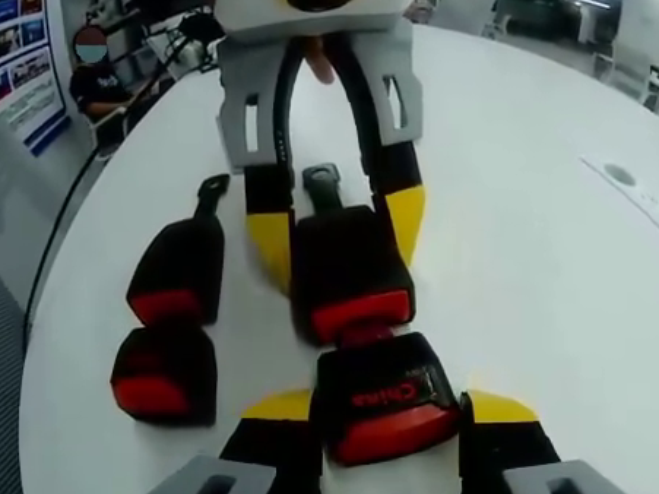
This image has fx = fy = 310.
Between the spot at x=260, y=412 and the spot at x=181, y=446, the greater distance from the camera belongs to the spot at x=181, y=446.
Between the spot at x=579, y=101 and the spot at x=145, y=117, the greater distance from the camera belongs to the spot at x=145, y=117.
Between the spot at x=354, y=86 and the spot at x=554, y=48, the greater distance from the camera belongs to the spot at x=554, y=48.
The distance from the spot at x=579, y=101 to the spot at x=354, y=86 is 603mm.
Seen from the camera, the spot at x=582, y=304 lies at a depth of 134mm.
The spot at x=145, y=117 and the spot at x=554, y=48 are 5156mm apart.
